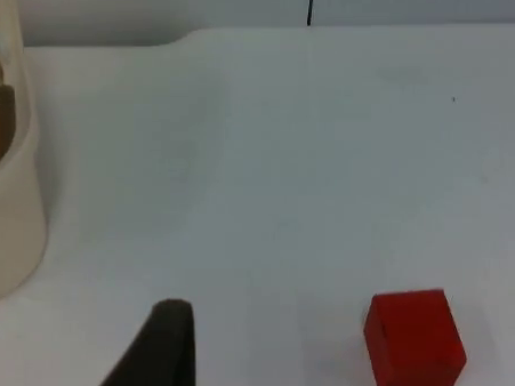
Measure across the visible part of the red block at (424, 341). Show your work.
Physical span: about 6.7 cm
Endpoints: (366, 348), (459, 337)
Span in pixels = sqrt((459 - 366)^2 + (348 - 337)^2) = 94 px
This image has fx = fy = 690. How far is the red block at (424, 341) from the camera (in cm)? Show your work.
Distance = focal length * physical span / span in pixels = 690 * 6.7 / 94 = 49.2 cm
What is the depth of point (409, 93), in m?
0.686
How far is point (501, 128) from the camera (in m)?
0.653
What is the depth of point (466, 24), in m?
0.760
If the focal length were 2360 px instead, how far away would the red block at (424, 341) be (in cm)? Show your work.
Distance = focal length * physical span / span in pixels = 2360 * 6.7 / 94 = 168.2 cm
